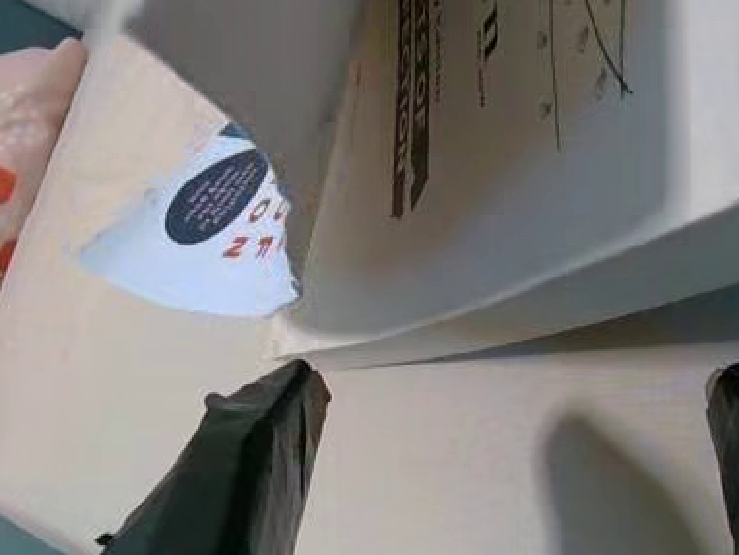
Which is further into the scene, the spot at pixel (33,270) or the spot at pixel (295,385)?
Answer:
The spot at pixel (33,270)
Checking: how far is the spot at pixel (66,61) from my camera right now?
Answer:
47.8 inches
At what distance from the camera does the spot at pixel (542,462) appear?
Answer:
5.9 inches
